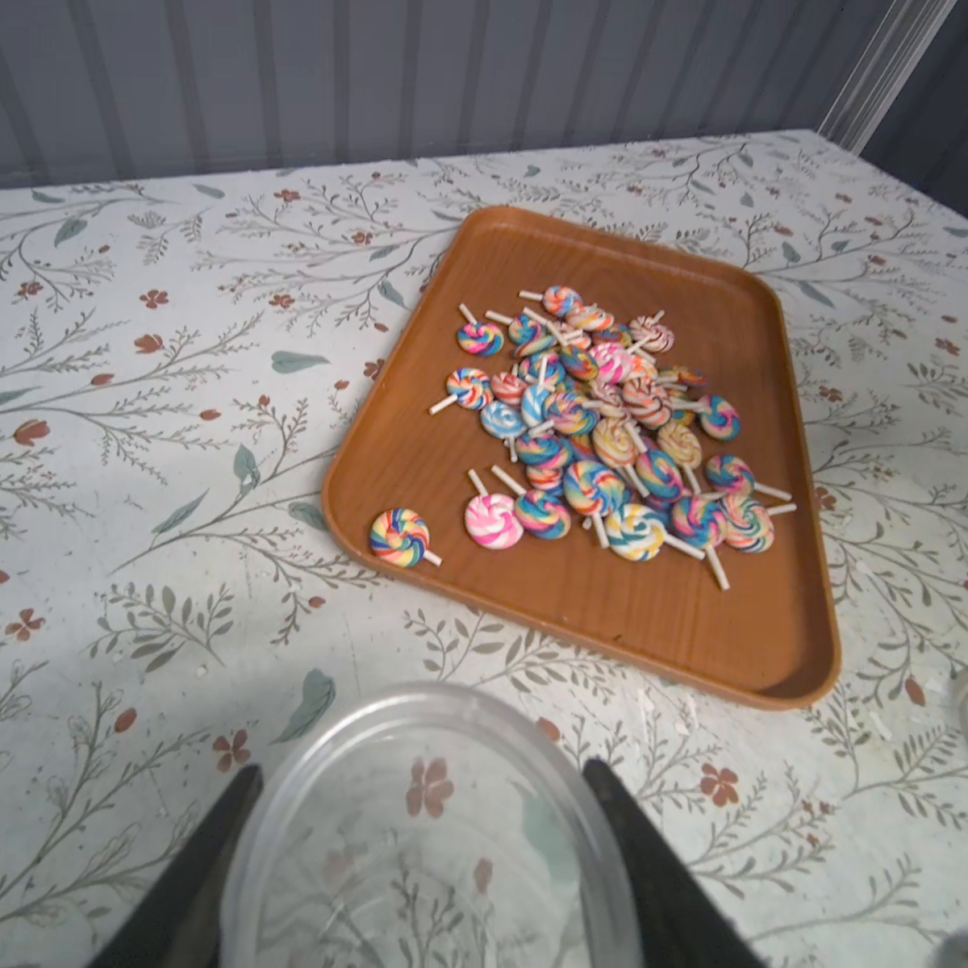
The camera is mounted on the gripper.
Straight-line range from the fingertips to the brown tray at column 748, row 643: 7.5 in.
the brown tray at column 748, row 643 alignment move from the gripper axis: Right by 5.4 in, down by 2.8 in.
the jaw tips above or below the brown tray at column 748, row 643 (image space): Below.
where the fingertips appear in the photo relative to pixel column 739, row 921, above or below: Above.
